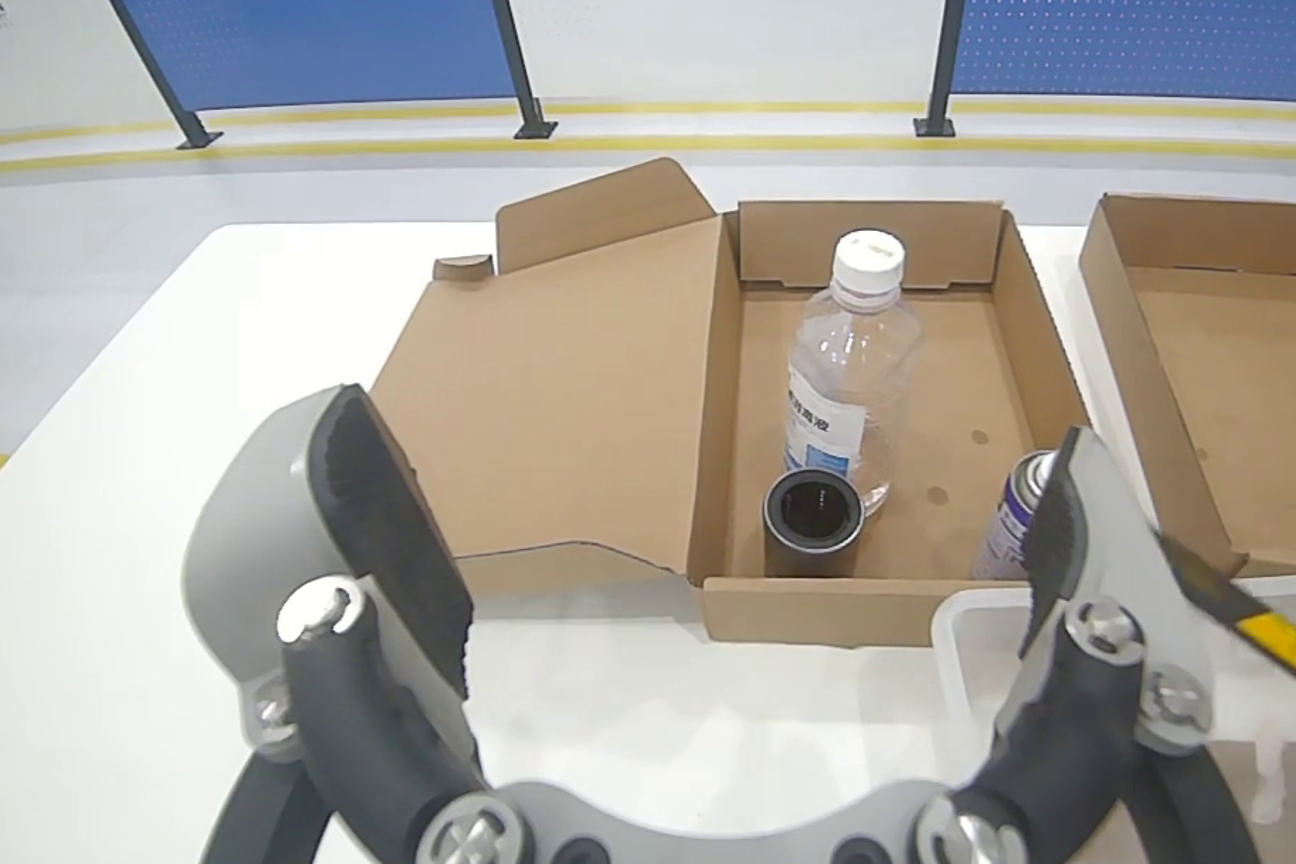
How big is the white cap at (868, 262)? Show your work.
Real size ≈ 3.5 cm
Edges: (864, 311), (872, 232)
Size in the image = sqrt((872 - 864)^2 + (311 - 232)^2) = 79 px
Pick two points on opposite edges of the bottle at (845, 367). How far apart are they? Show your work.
Real size ≈ 5.9 cm
Edges: (790, 355), (909, 381)
Size in the image = sqrt((909 - 790)^2 + (381 - 355)^2) = 122 px
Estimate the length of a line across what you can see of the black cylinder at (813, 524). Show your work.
Real size ≈ 5.4 cm
Edges: (813, 469), (813, 576)
Size in the image = 576 - 469 = 107 px
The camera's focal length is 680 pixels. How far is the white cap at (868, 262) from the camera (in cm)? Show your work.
Depth = focal length * real size / size in the image = 680 * 3.5 / 79 = 30.1 cm
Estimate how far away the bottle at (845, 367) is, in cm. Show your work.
Depth = focal length * real size / size in the image = 680 * 5.9 / 122 = 32.9 cm
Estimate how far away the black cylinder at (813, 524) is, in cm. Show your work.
Depth = focal length * real size / size in the image = 680 * 5.4 / 107 = 34.3 cm
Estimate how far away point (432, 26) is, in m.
2.322
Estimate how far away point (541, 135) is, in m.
2.488
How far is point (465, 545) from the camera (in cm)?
37.2
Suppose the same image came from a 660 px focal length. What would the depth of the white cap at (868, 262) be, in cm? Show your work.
Depth = focal length * real size / size in the image = 660 * 3.5 / 79 = 29.2 cm
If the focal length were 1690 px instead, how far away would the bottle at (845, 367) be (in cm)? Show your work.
Depth = focal length * real size / size in the image = 1690 * 5.9 / 122 = 81.7 cm
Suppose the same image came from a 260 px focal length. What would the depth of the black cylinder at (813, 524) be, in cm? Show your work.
Depth = focal length * real size / size in the image = 260 * 5.4 / 107 = 13.1 cm
